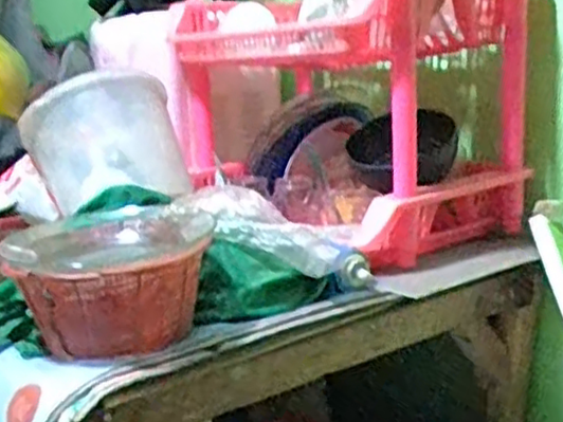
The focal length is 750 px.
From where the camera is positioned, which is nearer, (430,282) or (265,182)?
(430,282)

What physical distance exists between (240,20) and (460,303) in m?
0.504

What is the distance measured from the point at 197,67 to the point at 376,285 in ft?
1.569

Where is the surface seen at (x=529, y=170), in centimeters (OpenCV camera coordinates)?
(33.5, -5.4, 102.2)

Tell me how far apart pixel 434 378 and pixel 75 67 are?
78.0cm

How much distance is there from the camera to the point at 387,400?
1.087 meters

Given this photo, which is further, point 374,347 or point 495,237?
point 495,237

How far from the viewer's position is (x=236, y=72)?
1.186 m

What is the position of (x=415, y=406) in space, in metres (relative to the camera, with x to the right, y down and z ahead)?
(0.194, 0.285, 1.095)

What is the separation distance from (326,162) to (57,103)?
35.4 cm

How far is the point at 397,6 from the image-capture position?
33.39 inches

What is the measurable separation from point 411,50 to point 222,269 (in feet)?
1.082

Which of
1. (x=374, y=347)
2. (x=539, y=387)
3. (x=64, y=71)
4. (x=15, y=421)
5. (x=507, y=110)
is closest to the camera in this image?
(x=15, y=421)

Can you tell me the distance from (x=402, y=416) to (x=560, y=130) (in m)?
0.459

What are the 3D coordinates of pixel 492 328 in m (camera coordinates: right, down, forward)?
(0.281, 0.157, 1.007)

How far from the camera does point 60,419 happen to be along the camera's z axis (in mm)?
622

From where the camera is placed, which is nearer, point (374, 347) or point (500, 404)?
point (374, 347)

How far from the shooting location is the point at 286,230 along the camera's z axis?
781mm

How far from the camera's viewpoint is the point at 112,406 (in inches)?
25.16

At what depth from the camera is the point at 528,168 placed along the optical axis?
1.022m

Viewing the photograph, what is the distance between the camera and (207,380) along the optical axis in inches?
27.81

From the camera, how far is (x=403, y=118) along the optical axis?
86.5 centimetres

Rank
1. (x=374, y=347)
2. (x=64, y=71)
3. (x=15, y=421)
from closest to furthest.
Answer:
(x=15, y=421) < (x=374, y=347) < (x=64, y=71)
